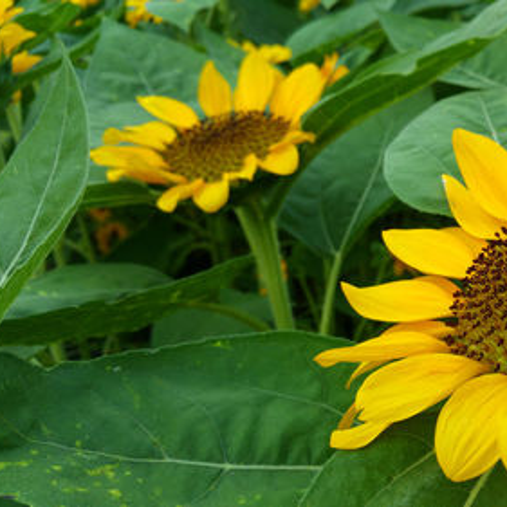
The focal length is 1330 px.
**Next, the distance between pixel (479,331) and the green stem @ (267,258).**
About 32.6 centimetres

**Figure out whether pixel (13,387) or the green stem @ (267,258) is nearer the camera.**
Pixel (13,387)

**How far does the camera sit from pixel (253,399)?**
About 56.8 centimetres

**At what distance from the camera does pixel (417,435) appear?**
About 50.6 centimetres

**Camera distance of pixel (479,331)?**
About 51.2 centimetres

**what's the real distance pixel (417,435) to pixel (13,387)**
About 18.1 centimetres

